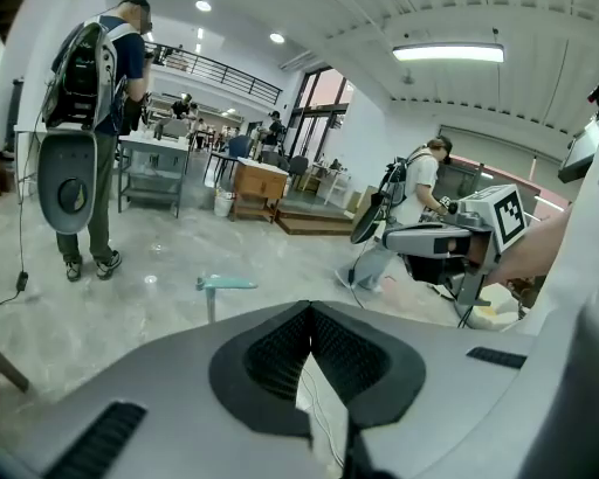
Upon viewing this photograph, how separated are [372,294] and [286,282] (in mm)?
894

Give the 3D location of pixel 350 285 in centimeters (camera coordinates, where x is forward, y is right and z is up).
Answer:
(170.2, 49.8, -46.4)

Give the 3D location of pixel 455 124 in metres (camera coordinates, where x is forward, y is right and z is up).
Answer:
(2.032, 2.730, 1.935)

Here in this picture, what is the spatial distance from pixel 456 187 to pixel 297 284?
3.280m

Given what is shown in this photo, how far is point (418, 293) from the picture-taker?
1959 millimetres

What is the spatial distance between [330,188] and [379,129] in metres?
1.730

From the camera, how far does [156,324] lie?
2.550ft

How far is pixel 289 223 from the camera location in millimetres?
2513

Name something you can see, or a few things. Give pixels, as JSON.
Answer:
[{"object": "backpack", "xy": [96, 92]}]

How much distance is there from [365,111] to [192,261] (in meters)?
4.429

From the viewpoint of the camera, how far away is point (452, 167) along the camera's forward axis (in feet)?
7.959

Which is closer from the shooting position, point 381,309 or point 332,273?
point 381,309

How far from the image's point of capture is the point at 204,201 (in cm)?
218.6

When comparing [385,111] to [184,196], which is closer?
[184,196]

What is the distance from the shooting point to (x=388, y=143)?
9.971 feet

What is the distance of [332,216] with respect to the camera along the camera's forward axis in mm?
3172

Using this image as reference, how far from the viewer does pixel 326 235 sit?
2.814 metres
